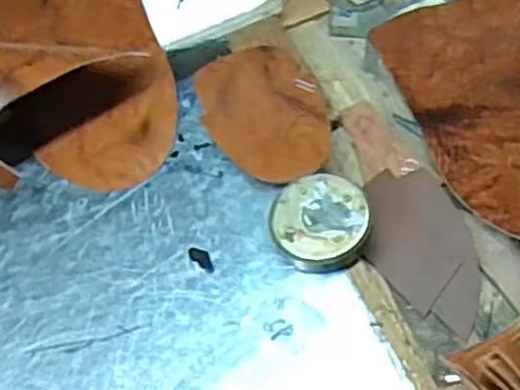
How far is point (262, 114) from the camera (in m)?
0.595
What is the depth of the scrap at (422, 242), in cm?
54.7
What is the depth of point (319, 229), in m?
0.521
